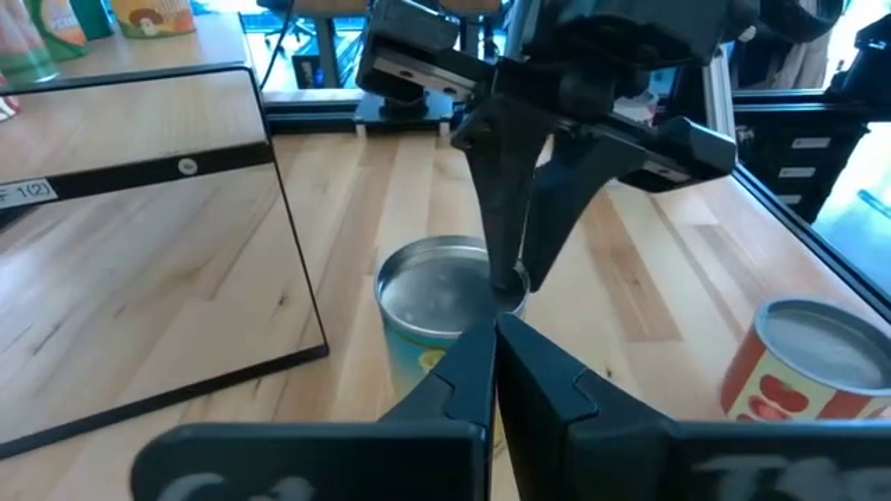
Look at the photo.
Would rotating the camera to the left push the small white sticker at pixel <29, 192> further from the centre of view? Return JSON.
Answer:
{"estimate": "no"}
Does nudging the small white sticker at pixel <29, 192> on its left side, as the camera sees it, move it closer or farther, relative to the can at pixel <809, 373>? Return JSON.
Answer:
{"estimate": "closer"}
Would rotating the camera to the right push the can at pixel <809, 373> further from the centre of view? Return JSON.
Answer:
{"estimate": "no"}
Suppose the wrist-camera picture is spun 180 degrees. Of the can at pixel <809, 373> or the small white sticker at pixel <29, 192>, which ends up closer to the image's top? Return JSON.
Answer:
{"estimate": "the can"}
